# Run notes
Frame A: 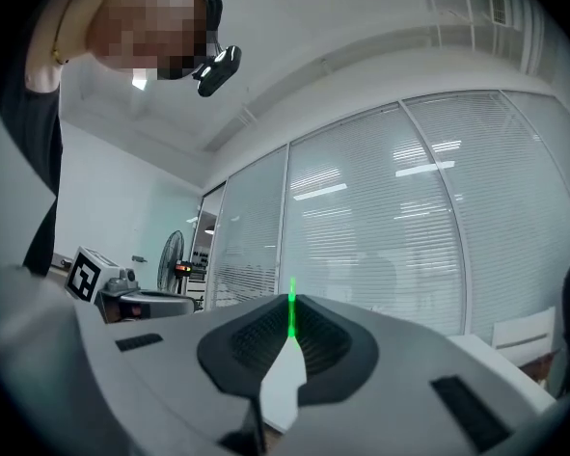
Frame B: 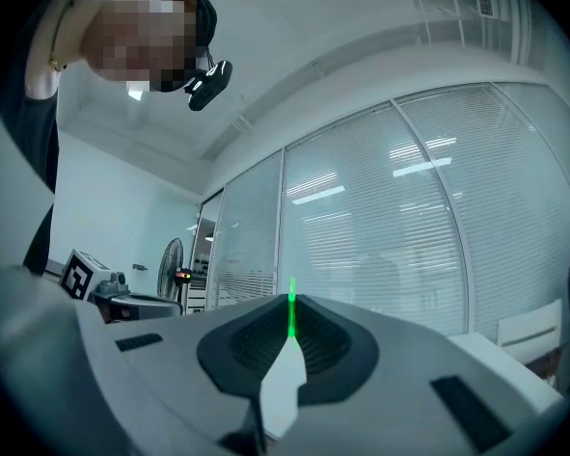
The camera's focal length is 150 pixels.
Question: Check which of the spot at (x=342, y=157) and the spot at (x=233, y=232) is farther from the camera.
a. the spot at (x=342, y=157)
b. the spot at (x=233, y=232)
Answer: b. the spot at (x=233, y=232)

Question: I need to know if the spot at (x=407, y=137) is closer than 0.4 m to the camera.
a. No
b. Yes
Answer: a. No

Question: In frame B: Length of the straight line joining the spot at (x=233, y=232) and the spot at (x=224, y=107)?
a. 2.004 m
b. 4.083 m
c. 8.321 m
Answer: a. 2.004 m

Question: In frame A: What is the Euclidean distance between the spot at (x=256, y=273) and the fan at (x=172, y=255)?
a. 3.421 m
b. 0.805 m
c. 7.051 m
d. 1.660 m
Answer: b. 0.805 m

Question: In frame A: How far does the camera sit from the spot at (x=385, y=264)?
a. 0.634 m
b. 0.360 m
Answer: a. 0.634 m

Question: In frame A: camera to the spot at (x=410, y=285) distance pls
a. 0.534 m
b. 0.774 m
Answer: a. 0.534 m

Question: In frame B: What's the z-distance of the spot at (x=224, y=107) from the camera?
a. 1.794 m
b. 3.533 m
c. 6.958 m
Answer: a. 1.794 m

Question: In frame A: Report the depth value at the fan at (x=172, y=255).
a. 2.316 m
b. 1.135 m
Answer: b. 1.135 m

